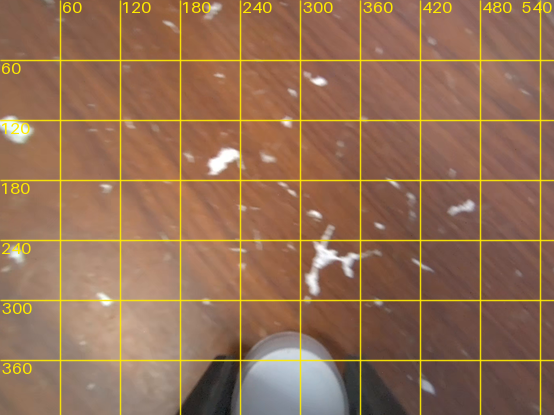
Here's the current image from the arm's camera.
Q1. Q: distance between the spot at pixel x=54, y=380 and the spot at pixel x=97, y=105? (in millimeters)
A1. 101

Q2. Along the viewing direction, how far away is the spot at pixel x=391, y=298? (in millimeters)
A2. 112

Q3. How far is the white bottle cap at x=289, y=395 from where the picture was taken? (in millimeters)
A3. 79

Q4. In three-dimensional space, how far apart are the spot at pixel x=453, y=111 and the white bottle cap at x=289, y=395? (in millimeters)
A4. 142

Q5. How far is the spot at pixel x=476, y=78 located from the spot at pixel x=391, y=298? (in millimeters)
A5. 119

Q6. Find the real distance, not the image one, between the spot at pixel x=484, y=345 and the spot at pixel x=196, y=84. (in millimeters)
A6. 165

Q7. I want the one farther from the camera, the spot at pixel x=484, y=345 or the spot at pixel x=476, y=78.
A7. spot at pixel x=476, y=78

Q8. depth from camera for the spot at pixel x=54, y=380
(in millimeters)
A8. 93

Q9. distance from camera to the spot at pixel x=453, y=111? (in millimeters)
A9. 137

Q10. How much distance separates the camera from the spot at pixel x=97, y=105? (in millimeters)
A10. 118

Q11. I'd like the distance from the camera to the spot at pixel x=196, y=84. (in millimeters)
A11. 125

